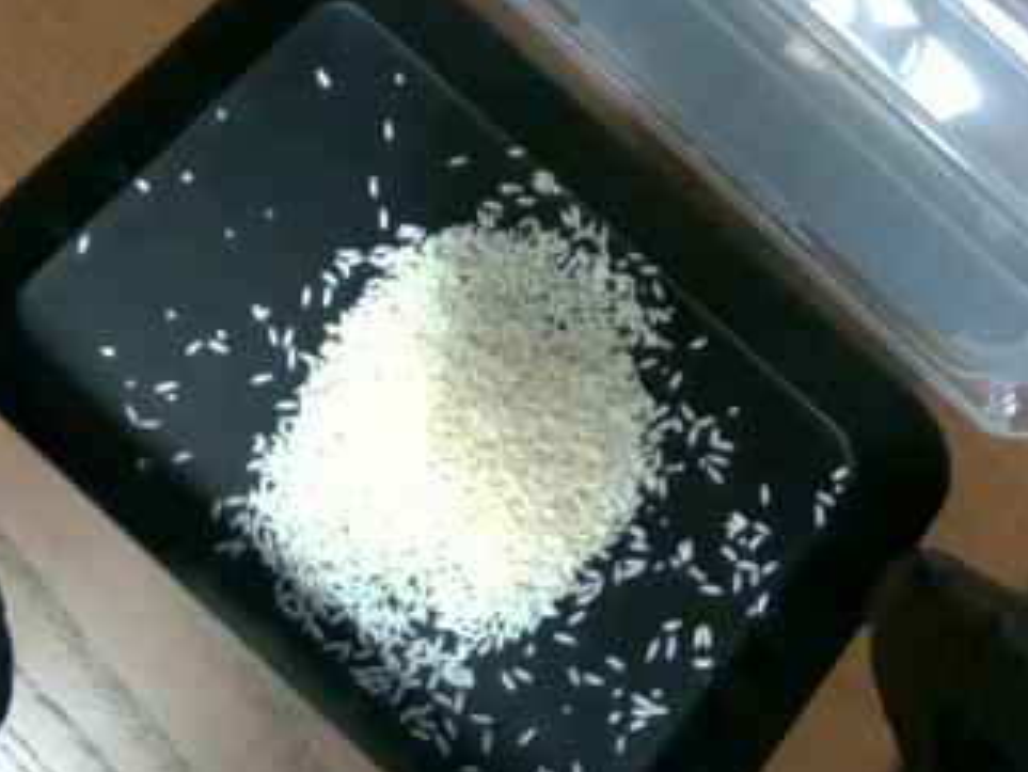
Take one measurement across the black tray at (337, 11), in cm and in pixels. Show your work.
Physical span ≈ 28.4 cm
Edge pixels: (120, 94), (793, 716)
Apparent span = √((793 − 120)² + (716 − 94)²) = 916 px
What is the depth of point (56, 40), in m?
0.357
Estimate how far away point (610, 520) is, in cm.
33.9
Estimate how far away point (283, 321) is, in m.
0.341
